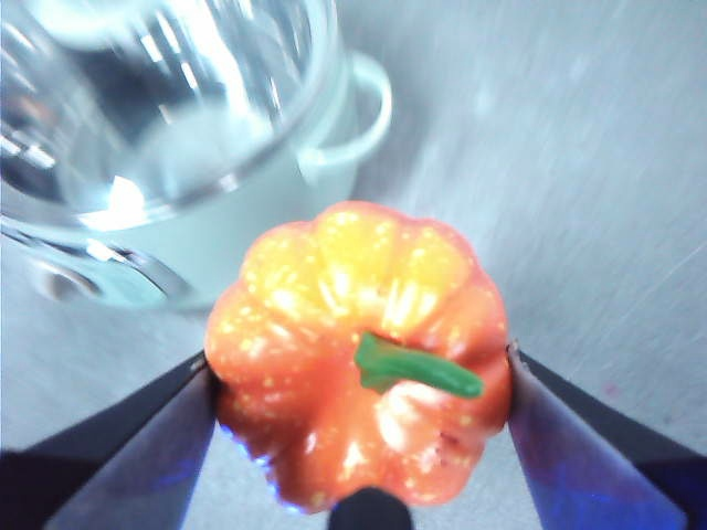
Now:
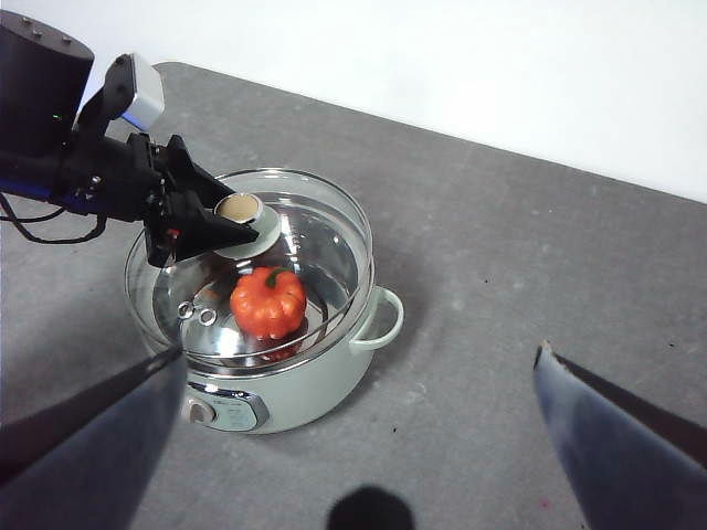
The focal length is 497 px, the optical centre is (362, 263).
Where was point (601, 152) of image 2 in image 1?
out of view
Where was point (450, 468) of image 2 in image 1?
hidden
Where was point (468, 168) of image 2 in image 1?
out of view
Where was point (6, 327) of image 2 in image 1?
out of view
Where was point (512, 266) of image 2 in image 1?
[567, 42]
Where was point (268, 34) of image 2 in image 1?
out of view
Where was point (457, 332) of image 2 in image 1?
[483, 147]
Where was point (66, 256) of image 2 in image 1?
out of view
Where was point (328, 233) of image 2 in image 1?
out of view
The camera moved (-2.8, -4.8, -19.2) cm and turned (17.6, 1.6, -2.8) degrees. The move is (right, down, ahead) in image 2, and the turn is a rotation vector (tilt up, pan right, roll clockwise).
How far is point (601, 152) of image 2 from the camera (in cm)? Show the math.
Match in image 1: out of view, so can't triangulate
Estimated depth ≈ 78.4 cm
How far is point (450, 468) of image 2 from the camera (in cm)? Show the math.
Match in image 1: hidden, so can't triangulate
Estimated depth ≈ 50.5 cm
